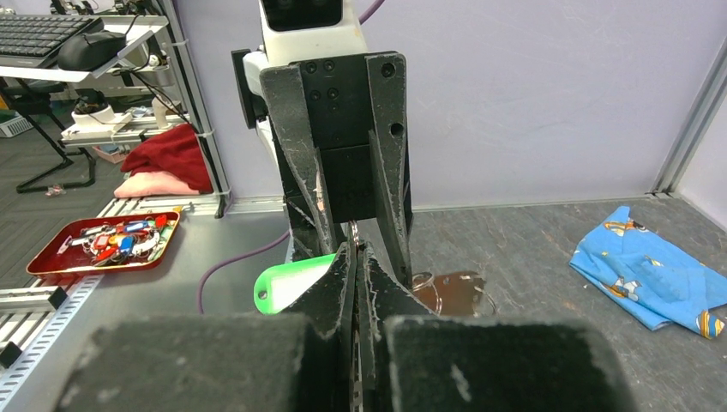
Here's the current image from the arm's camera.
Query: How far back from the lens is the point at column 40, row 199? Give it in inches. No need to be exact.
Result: Around 94 inches.
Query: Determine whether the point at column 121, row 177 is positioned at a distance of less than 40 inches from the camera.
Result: No.
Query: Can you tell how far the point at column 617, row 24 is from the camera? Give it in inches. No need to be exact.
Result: Around 26 inches.
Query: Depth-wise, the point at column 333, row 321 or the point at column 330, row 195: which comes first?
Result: The point at column 333, row 321.
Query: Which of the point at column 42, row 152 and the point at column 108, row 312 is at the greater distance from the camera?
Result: The point at column 42, row 152.
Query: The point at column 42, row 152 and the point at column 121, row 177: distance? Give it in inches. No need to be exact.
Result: Around 40 inches.
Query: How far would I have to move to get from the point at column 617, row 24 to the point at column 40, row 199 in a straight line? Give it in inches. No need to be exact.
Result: Around 122 inches.
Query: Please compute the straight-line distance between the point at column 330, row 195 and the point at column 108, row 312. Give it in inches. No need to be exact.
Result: Around 23 inches.
